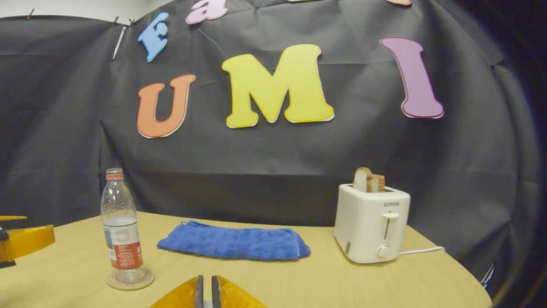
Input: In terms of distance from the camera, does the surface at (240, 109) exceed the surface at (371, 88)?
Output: Yes.
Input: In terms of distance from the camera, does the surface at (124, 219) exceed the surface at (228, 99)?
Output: No.
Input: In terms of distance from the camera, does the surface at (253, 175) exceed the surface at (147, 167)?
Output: No.
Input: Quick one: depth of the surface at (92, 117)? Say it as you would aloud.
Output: One hundred one centimetres.
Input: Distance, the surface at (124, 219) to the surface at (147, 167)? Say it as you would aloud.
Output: Seventy-four centimetres.
